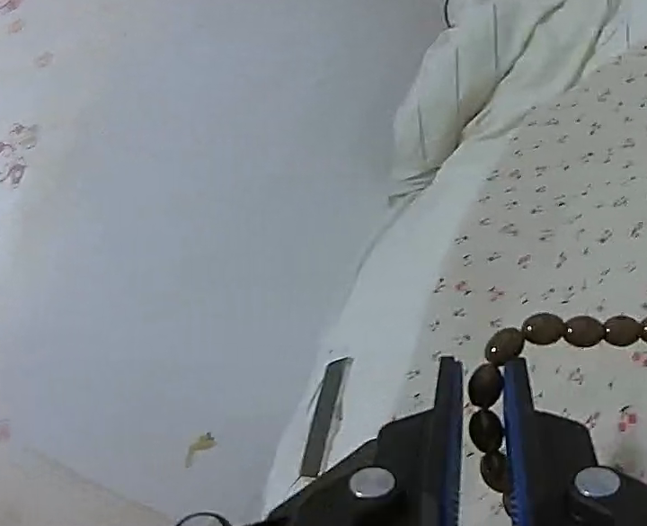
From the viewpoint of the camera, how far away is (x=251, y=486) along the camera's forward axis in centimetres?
83.4

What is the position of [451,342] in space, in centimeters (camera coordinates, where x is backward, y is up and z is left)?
(-52.7, -7.8, -12.3)

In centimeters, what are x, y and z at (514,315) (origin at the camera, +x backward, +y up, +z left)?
(-49.5, -5.0, -17.7)

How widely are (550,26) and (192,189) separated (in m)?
0.60

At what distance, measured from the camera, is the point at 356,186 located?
2.932 feet

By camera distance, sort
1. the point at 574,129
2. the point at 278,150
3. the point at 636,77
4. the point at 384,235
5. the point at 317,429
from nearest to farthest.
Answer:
the point at 636,77 < the point at 574,129 < the point at 317,429 < the point at 384,235 < the point at 278,150

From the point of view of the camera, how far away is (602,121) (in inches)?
19.43

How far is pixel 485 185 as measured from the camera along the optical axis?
60.7 centimetres

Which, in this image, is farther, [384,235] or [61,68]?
[61,68]

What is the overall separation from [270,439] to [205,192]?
0.40m

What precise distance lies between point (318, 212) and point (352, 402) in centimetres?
35.5

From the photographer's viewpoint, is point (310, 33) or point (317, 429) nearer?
point (317, 429)

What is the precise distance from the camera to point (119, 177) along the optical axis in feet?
2.93

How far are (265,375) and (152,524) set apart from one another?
0.33 meters

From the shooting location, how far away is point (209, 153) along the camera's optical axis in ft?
2.96

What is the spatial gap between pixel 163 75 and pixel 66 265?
360mm

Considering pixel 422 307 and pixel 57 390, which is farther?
pixel 57 390

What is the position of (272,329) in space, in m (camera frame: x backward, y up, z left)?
(-0.866, -0.103, 0.082)

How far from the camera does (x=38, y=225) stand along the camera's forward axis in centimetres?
87.8

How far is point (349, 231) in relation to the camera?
0.89 m

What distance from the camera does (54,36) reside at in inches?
36.24

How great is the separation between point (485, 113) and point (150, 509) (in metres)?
0.80

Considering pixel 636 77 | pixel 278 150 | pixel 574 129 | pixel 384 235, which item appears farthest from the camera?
pixel 278 150
